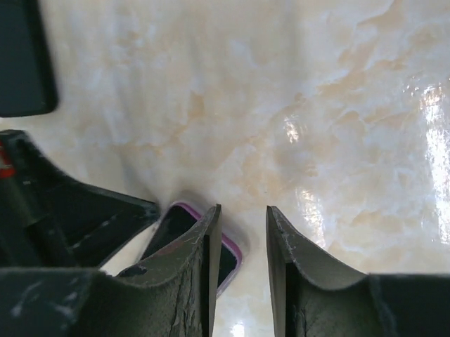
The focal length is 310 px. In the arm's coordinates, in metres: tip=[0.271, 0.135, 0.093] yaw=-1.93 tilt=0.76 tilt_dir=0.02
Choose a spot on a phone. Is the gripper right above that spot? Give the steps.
Phone: at (18, 76)
Going straight down, the gripper lands at: (281, 180)
Gap right in the image: about -0.236 m
Gap up in the image: about 0.079 m
Image right, in the arm's axes = (cos(yaw), sin(yaw)) = (cos(-1.93), sin(-1.93)) = (-0.352, -0.936)
Image up, in the arm's axes = (-sin(yaw), cos(yaw)) = (0.936, -0.352)
Move = gap right * image right + gap up * image up = -0.236 * (-0.352, -0.936) + 0.079 * (0.936, -0.352) = (0.157, 0.193) m
Target = tip + move = (0.271, 0.135) + (0.157, 0.193) = (0.428, 0.328) m
Distance to move = sqrt(0.157^2 + 0.193^2) = 0.249 m
Lined up (within 0.02 m)? 0.249 >= 0.02, so no
